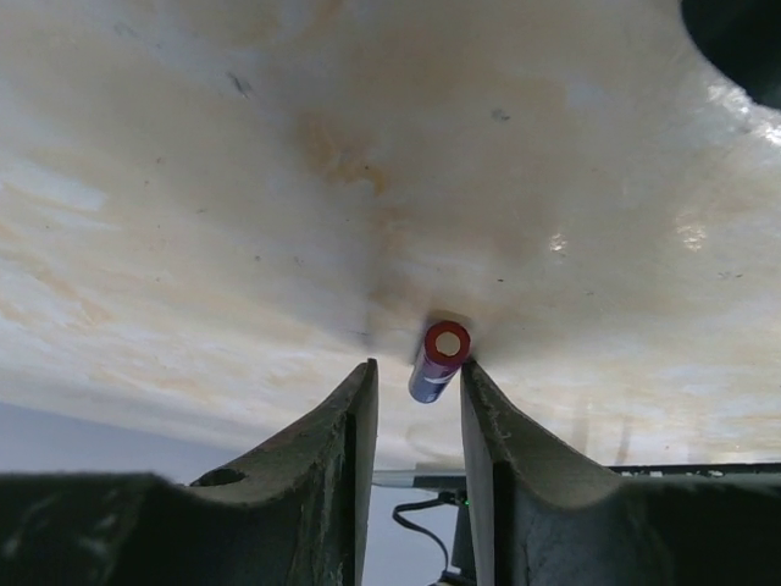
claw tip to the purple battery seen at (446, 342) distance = 1 in
